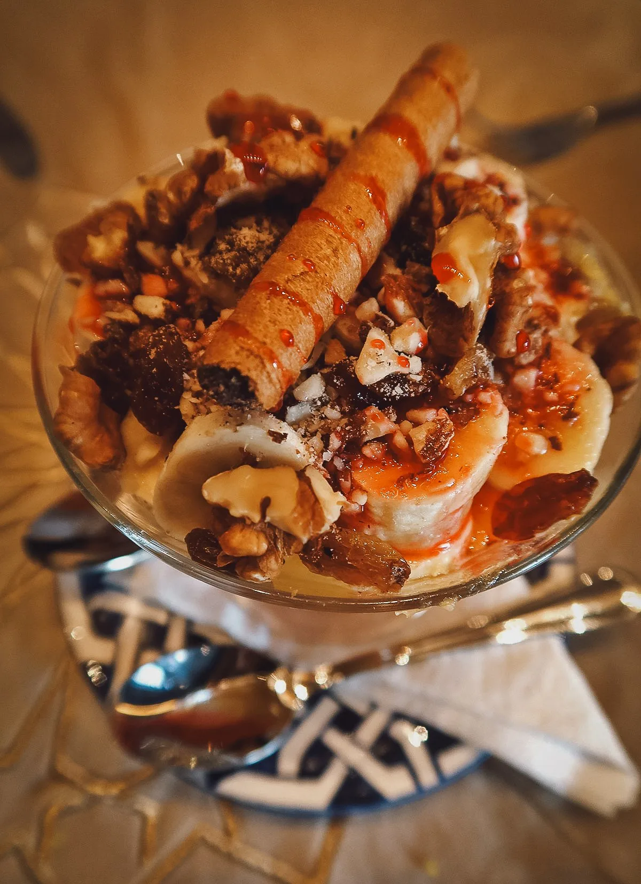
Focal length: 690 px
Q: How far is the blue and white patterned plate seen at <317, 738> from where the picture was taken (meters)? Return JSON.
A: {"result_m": 0.166}
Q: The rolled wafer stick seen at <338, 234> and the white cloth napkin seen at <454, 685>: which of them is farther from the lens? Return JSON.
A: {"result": "white cloth napkin"}
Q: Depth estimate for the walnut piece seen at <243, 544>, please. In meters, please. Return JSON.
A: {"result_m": 0.110}
